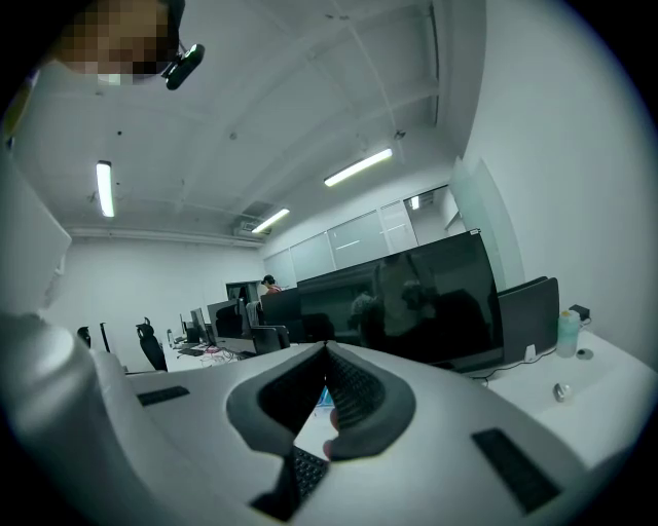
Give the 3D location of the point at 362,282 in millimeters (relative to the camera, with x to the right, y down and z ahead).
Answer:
(103, 48, 448)

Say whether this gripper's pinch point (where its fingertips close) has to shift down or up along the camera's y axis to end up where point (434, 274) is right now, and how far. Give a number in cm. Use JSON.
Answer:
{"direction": "up", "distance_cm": 3.0}

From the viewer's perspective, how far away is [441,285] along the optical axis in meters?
0.337

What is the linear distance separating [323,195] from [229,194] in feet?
6.790

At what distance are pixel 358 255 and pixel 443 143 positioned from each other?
2.716m

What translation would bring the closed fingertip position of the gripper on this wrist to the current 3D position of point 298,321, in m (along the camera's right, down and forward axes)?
(-0.182, 0.311, 0.875)

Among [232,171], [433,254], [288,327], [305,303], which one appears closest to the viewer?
[433,254]

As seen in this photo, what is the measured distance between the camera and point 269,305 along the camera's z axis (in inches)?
45.17

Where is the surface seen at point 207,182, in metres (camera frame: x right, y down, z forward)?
(-2.252, -1.568, 2.270)

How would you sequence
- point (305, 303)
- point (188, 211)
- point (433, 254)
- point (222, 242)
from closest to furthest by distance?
point (433, 254), point (305, 303), point (188, 211), point (222, 242)

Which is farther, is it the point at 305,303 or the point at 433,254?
the point at 305,303

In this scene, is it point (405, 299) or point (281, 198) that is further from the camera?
point (281, 198)

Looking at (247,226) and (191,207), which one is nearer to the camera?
(191,207)

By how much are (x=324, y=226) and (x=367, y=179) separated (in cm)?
132.5

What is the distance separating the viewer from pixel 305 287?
0.555m

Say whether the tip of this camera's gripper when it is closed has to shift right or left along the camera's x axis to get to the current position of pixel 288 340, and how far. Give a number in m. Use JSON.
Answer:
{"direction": "left", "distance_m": 0.215}

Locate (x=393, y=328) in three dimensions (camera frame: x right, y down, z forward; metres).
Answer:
(0.178, 0.169, 0.385)

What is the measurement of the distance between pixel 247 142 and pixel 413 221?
3.124 metres

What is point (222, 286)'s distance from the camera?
3.407 meters

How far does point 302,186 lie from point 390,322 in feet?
12.511

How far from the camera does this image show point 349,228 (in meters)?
3.040

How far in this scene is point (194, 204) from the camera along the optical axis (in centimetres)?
241.8

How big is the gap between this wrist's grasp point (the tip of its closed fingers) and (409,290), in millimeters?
350

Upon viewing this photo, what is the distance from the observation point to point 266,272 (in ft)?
14.313

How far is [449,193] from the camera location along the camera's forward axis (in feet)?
7.280

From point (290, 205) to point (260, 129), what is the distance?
209.3cm

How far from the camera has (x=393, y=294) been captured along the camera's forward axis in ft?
1.304
